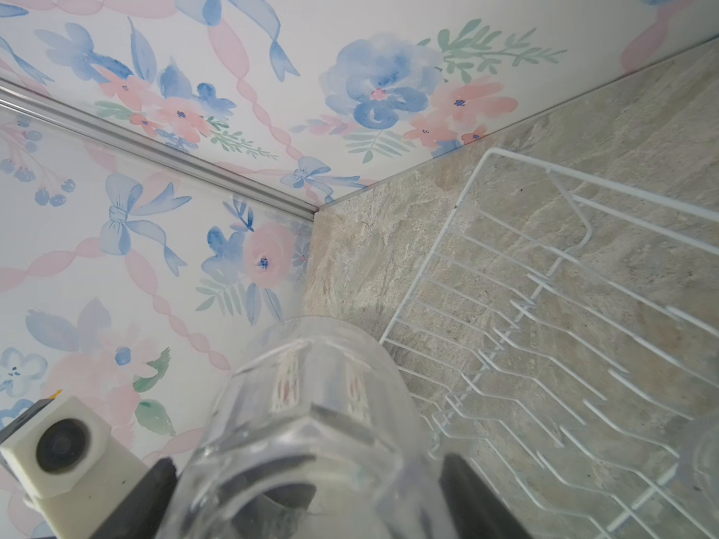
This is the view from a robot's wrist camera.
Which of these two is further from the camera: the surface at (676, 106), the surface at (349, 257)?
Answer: The surface at (349, 257).
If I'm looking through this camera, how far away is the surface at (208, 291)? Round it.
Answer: Approx. 0.69 metres.
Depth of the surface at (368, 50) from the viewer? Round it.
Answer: Approx. 0.40 metres.
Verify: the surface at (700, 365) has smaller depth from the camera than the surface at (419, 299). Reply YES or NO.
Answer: YES.
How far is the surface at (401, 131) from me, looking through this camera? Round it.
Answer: Approx. 0.53 metres.
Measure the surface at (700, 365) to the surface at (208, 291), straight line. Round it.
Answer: Approx. 0.69 metres.
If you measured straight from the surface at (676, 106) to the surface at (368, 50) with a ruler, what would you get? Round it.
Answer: Approx. 0.28 metres.
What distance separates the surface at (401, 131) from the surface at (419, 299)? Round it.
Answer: Approx. 0.23 metres.
